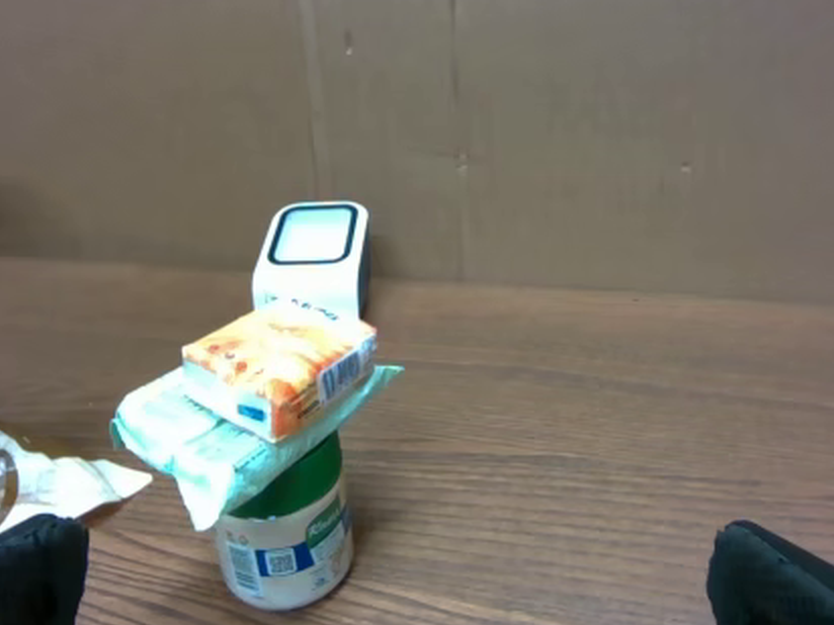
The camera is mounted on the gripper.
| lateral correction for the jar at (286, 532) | left |
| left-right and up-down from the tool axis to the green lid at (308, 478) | 4 cm left, 12 cm down |
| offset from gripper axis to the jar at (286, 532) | 5 cm left, 14 cm down |
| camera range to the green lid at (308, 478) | 29 cm |
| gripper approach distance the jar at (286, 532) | 15 cm |
